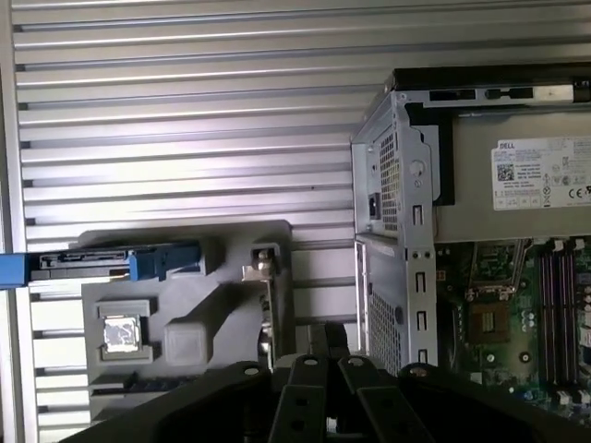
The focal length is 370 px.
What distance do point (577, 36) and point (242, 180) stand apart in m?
0.371

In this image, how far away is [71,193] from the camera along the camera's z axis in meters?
0.378

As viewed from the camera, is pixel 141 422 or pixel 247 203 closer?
pixel 141 422

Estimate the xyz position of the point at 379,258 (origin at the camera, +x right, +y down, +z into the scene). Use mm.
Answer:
(62, 25, 273)

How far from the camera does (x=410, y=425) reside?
7.8cm

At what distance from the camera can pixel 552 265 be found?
360mm

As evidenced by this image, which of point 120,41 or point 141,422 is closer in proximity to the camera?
point 141,422

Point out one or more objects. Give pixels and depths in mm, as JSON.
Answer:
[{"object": "ram", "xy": [152, 380], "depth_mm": 372}]

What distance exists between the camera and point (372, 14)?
37.0 cm

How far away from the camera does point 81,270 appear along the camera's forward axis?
0.222 meters

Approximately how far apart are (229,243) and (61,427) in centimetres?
26.8

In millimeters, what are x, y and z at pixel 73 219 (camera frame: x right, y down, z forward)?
(-233, -7, 378)

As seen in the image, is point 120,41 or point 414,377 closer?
point 414,377

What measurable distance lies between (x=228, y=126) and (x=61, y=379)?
0.319 metres

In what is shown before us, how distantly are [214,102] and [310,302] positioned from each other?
0.750 feet

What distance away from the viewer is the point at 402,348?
8.67 inches

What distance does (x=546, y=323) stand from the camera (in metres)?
0.362

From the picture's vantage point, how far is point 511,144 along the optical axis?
220 mm
